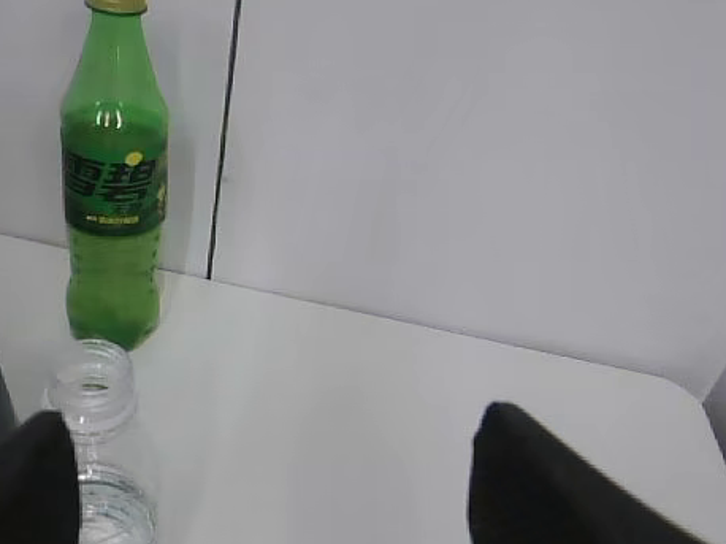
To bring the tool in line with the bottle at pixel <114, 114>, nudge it left.
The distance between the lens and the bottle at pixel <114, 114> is 17.2 inches.
